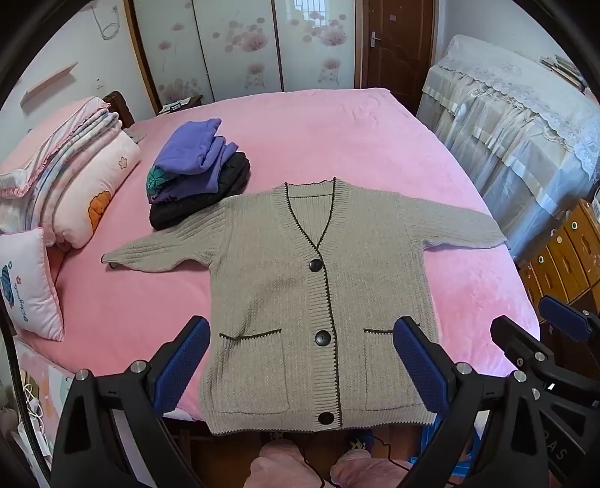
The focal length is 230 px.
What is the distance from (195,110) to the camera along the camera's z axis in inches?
50.68

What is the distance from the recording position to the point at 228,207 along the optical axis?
599 millimetres

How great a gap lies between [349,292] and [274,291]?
0.157 meters

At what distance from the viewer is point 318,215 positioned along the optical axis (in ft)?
1.956

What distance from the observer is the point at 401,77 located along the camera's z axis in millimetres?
2001

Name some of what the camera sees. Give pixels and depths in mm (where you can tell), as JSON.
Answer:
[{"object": "pink cover", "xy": [337, 127], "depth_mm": 894}, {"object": "brown door", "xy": [399, 41]}]

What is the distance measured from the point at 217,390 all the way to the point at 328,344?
23.5 centimetres

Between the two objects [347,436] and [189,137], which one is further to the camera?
[347,436]

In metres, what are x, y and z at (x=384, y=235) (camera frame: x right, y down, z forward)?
(0.211, -0.046, 0.539)

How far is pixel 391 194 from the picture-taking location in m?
0.614

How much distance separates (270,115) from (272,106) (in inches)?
5.58

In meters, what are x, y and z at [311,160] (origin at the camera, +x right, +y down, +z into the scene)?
(0.045, -0.321, 0.747)

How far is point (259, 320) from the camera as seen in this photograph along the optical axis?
1.482ft

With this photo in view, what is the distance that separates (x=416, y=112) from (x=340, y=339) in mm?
3064

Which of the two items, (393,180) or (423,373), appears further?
(393,180)

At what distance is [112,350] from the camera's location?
40.6 cm

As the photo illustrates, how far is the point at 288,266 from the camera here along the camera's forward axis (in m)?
0.507

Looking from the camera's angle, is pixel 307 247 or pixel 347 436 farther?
pixel 347 436
